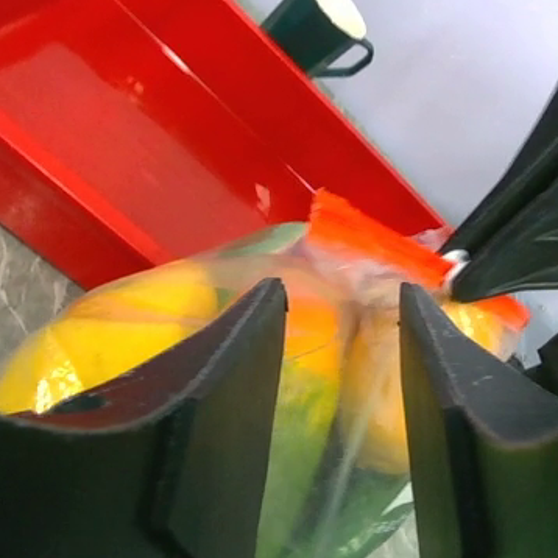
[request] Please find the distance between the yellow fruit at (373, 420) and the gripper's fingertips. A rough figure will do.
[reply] About 3 in
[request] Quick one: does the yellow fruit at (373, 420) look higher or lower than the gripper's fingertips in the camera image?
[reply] Lower
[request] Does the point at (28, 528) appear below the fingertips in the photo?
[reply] Yes
